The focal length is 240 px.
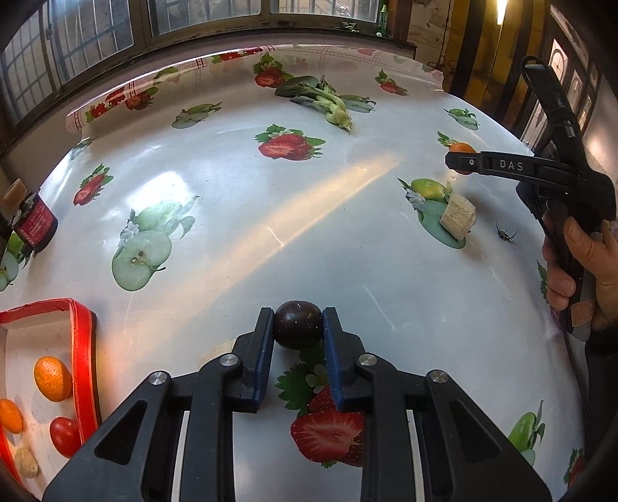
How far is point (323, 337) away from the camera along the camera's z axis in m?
0.112

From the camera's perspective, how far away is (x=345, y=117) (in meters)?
0.264

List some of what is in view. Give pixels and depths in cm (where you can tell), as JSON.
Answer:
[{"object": "red label", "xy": [37, 224]}, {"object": "red-rimmed tray", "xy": [83, 348]}, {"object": "dark purple round fruit", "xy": [297, 324], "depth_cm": 11.0}, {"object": "beige chunk", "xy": [26, 462]}, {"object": "orange", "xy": [462, 148]}, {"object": "red tomato", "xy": [64, 436]}]

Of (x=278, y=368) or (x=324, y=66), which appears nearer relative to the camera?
(x=278, y=368)

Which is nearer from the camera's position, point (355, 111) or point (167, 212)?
point (167, 212)

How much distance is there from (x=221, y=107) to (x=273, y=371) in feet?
1.242

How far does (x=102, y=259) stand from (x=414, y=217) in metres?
0.281

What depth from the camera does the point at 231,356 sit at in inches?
2.95

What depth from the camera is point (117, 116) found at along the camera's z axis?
311 mm

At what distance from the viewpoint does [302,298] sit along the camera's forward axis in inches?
5.80

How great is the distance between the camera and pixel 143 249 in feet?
0.547

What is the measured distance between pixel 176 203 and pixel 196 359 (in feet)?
0.456

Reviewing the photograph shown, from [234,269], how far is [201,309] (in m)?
0.036

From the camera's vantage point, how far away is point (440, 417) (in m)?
0.044

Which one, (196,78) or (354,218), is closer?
(354,218)

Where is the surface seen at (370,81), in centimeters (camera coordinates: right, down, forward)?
(16.2, -37.6, 40.4)

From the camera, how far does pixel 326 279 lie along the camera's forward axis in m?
0.155

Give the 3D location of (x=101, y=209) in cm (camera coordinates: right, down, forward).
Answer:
(-21.8, -4.8, 19.5)
